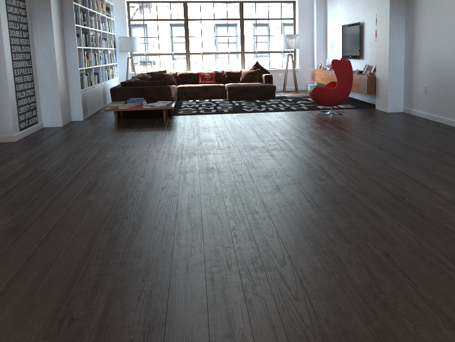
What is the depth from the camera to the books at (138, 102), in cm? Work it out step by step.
Opposite edges: (127, 103), (147, 103)
Actual span across the line of sight: about 35.4 cm
Apparent span = 147 - 127 = 20 px
Focal length: about 480 px
Distance from the camera = focal length * actual span / apparent span = 480 * 35.4 / 20 = 849.6 cm
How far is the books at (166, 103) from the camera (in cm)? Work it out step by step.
Opposite edges: (157, 101), (173, 101)
Actual span across the line of sight: about 28.5 cm
Apparent span = 173 - 157 = 16 px
Distance from the camera = focal length * actual span / apparent span = 480 * 28.5 / 16 = 855.0 cm
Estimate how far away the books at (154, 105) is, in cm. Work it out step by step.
Opposite edges: (144, 104), (169, 103)
Actual span across the line of sight: about 41.3 cm
Apparent span = sqrt((169 - 144)^2 + (104 - 103)^2) = 25 px
Distance from the camera = focal length * actual span / apparent span = 480 * 41.3 / 25 = 793.0 cm
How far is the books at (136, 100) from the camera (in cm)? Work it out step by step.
Opposite edges: (127, 101), (145, 100)
Actual span across the line of sight: about 31.9 cm
Apparent span = sqrt((145 - 127)^2 + (101 - 100)^2) = 18 px
Distance from the camera = focal length * actual span / apparent span = 480 * 31.9 / 18 = 850.7 cm
